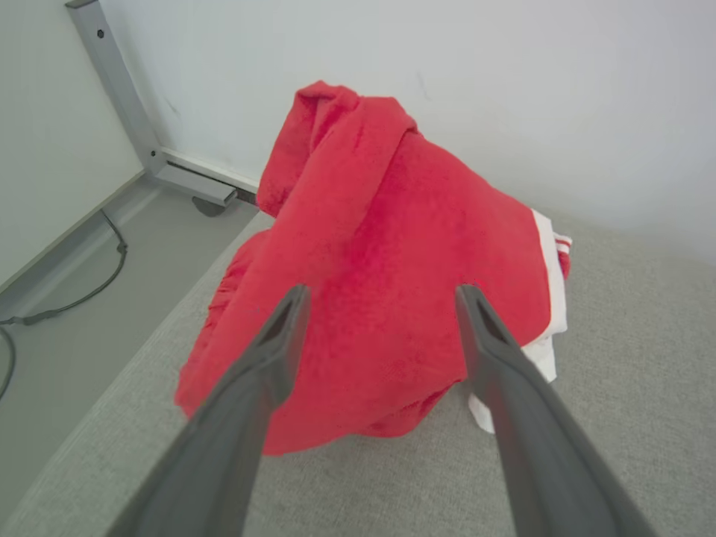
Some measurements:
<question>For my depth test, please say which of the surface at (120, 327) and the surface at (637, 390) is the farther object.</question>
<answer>the surface at (120, 327)</answer>
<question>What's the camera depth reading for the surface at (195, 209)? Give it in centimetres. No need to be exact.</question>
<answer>around 76 cm</answer>
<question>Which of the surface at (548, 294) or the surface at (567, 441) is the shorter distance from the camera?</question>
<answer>the surface at (567, 441)</answer>
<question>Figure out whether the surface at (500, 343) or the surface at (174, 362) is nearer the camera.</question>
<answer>the surface at (500, 343)</answer>
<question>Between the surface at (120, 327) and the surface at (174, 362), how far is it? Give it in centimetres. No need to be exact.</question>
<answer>around 46 cm</answer>
